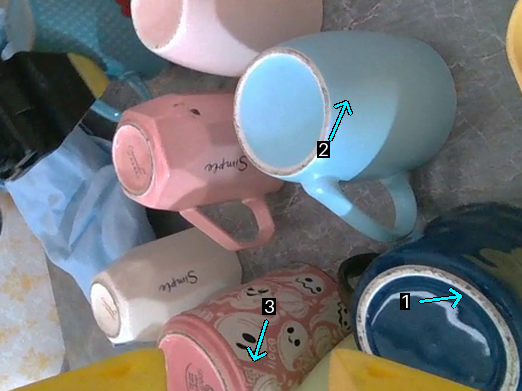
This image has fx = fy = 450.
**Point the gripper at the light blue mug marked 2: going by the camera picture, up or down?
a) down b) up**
b) up

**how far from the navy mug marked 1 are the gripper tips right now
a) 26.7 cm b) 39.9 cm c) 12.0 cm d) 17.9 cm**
c) 12.0 cm

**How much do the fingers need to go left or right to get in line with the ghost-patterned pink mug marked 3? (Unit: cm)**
0.4 cm to the right

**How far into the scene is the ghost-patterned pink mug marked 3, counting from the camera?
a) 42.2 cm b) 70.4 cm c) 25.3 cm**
c) 25.3 cm

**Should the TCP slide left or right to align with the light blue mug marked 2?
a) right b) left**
a) right

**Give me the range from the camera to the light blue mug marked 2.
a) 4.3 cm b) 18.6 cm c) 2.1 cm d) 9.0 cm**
b) 18.6 cm

